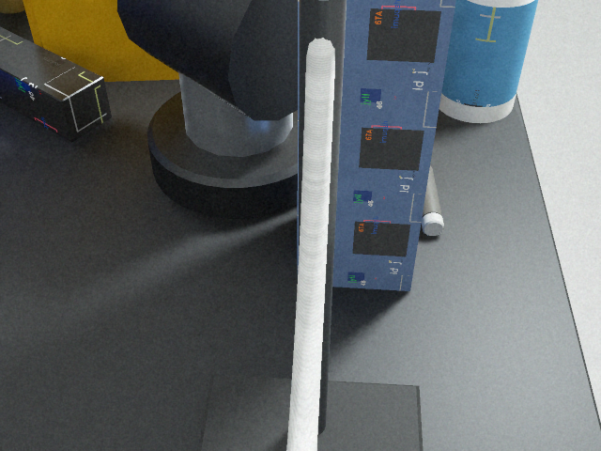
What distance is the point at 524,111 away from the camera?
6.315 feet

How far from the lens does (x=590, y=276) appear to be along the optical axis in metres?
1.517

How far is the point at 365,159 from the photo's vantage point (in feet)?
1.293

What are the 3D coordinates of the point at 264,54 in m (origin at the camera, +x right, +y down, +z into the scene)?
(-0.021, -0.097, 0.430)

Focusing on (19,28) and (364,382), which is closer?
(364,382)

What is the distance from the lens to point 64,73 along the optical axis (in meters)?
0.567

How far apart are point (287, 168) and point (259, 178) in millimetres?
20

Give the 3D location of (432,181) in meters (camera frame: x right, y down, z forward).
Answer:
(0.090, -0.030, 0.517)

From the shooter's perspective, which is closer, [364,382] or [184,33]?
[364,382]

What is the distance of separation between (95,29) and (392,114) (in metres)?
0.318

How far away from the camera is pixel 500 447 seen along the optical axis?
38.7 centimetres

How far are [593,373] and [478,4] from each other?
1.007 metres

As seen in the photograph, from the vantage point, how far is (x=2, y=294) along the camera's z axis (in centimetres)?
46.0

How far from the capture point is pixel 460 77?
22.31 inches

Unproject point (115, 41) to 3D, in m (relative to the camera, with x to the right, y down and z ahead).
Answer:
(-0.147, -0.146, 0.603)

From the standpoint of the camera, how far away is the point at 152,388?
16.22 inches

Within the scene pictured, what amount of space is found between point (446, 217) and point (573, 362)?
13.0cm

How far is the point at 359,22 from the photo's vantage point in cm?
34.0

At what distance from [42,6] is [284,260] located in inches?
11.12

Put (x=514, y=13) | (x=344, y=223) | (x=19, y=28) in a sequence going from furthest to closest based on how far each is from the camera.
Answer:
(x=19, y=28)
(x=514, y=13)
(x=344, y=223)

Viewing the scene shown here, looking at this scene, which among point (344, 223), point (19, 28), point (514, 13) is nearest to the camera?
point (344, 223)

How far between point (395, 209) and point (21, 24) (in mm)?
450
